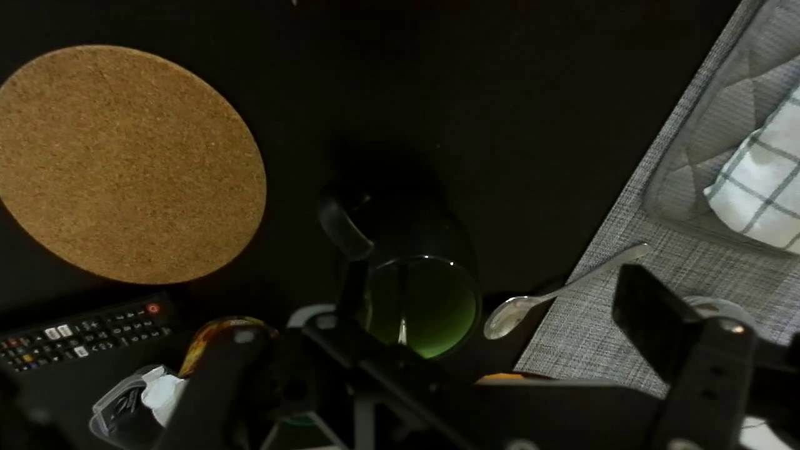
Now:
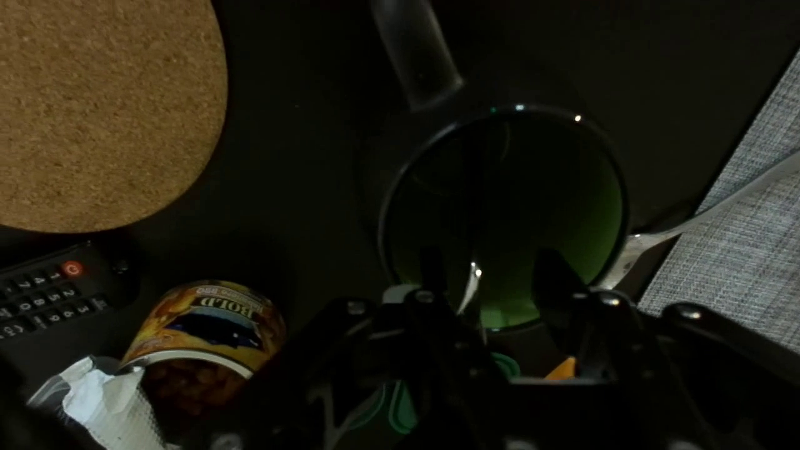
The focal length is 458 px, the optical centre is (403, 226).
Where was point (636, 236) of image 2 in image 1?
[525, 297]
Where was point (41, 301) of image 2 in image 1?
[128, 328]
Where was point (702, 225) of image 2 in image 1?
[570, 291]
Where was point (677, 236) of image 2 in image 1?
[554, 298]
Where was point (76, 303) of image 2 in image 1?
[150, 329]
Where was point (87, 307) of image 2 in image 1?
[158, 333]
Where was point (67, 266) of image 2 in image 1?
[150, 306]
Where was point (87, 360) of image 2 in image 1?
[160, 368]
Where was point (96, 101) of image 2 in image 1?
[183, 209]
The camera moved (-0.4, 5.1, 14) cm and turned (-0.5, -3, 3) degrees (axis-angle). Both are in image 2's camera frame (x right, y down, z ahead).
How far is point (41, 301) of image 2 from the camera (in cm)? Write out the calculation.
In image 1: (128, 328)
Lens distortion: small
Without the rotation = (128, 328) rotated by (0.5, 3, -3) degrees = (166, 334)
Shift in x = 166 - 41 = 125 px
Pixels from centre = 166 - 403 = -237 px
Depth = (focal length × move right - pixels from centre × move ahead) / shift = (458 × (-0.4) - (-237) × 14) / 125 = (-183.2 - (-3318)) / 125 = 3134.8 / 125 = 25.1 cm
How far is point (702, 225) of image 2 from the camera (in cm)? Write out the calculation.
In image 1: (570, 291)
Lens distortion: small
Without the rotation = (570, 291) rotated by (0.5, 3, -3) degrees = (601, 279)
Shift in x = 601 - 702 = -101 px
Pixels from centre = 601 - 403 = 198 px
Depth = (focal length × move right - pixels from centre × move ahead) / shift = (458 × (-0.4) - 198 × 14) / (-101) = (-183.2 - 2772) / (-101) = -2955.2 / (-101) = 29.3 cm
